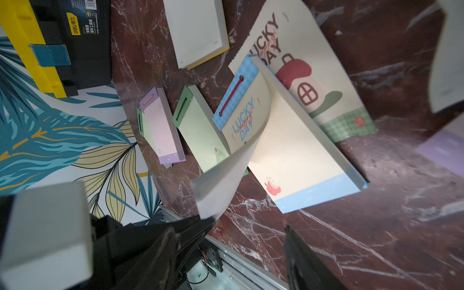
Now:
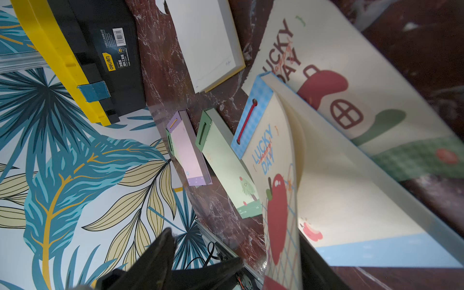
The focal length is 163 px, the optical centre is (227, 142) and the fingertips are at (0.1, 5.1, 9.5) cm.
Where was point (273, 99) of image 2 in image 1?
[258, 75]
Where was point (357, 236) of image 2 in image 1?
[303, 184]
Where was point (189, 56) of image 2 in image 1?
[177, 30]
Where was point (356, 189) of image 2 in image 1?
[307, 146]
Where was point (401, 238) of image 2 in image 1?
[330, 179]
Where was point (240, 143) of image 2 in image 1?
[222, 115]
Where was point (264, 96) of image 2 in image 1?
[250, 73]
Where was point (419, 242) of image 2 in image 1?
[340, 180]
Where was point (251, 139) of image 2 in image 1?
[234, 111]
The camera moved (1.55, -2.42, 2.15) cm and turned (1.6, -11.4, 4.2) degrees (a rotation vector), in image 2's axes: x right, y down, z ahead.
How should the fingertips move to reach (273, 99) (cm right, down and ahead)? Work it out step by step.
Same point in image 1: (258, 75)
Lens distortion: small, but non-square pixels can throw off triangulation
Depth: about 12.2 cm
Right of the camera: about 3.4 cm
Down from the camera: about -3.0 cm
From the fingertips = (right, down, depth) - fingertips = (3.4, -3.0, 12.2) - (0.1, 5.1, 9.5) = (3.3, -8.1, 2.7) cm
Would the fingertips close on that exact spot? no
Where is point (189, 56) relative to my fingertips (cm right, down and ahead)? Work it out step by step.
Same point in image 1: (177, 30)
Lens distortion: small
Without the rotation = (177, 30) rotated by (-1.6, 11.4, -4.2) degrees = (204, 44)
Shift in x = 204 - 189 = 15 px
Pixels from centre = 204 - 227 = -23 px
Depth = (focal length * move right - pixels from centre * move ahead) / shift = (163 * 1.55 - (-23) * 2.15) / 15 = (252.65 - (-49.45)) / 15 = 302.1 / 15 = 20.1 cm
Right of the camera: about -4.7 cm
Down from the camera: about -9.9 cm
From the fingertips = (right, down, depth) - fingertips = (-4.7, -9.9, 20.1) - (0.1, 5.1, 9.5) = (-4.8, -15.0, 10.6) cm
Would the fingertips close on that exact spot? no
